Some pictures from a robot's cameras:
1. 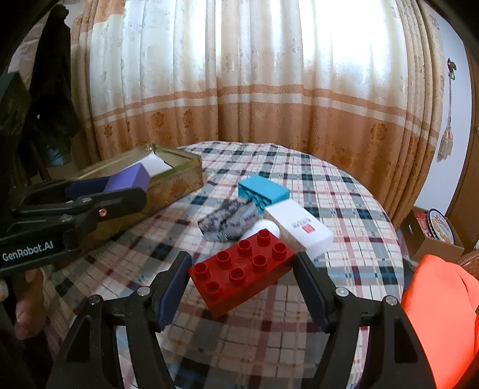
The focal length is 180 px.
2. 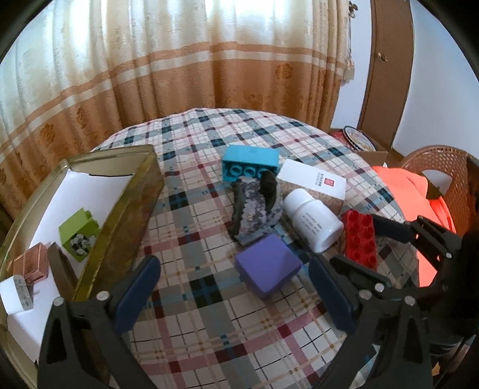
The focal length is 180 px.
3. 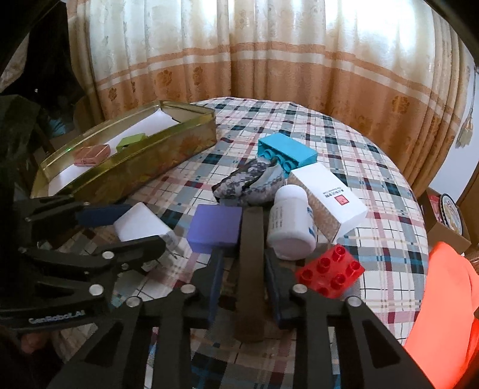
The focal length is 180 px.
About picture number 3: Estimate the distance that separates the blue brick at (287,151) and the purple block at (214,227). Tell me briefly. roughly 11.6 centimetres
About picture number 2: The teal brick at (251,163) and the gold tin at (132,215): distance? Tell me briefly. About 13.2 centimetres apart.
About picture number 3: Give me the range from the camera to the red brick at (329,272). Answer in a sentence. It's 10.4 centimetres away.
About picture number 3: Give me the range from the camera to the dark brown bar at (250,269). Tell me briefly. About 10.5 centimetres.
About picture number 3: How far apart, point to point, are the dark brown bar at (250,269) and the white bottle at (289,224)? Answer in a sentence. The distance is about 3.9 centimetres.
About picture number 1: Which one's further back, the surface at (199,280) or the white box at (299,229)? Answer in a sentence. The white box at (299,229) is more distant.
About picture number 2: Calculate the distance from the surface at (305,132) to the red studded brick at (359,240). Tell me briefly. Estimated: 23.0 centimetres.
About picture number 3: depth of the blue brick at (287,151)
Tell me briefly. Roughly 19.0 centimetres.
